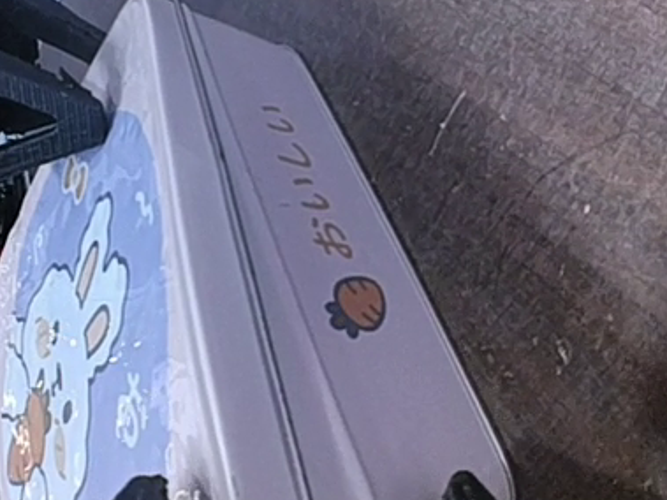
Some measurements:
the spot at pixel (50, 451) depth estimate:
0.173 m
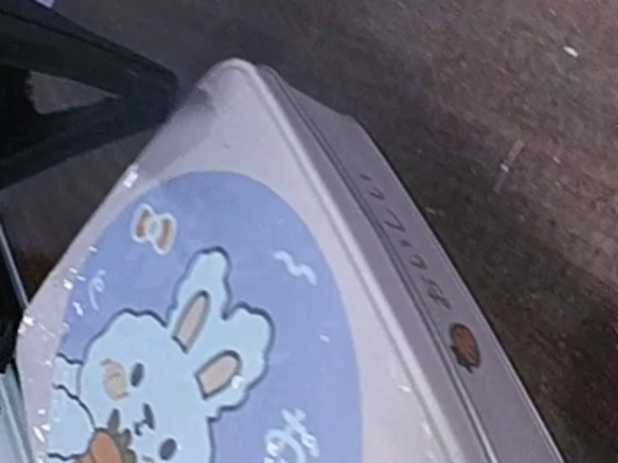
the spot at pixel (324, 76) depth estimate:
0.249 m
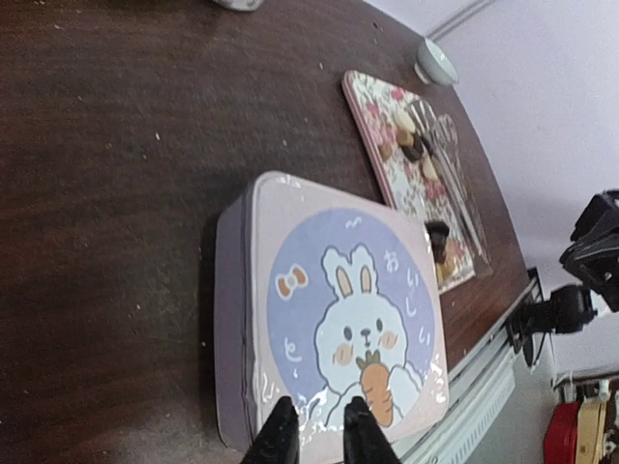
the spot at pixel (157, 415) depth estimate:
0.164 m
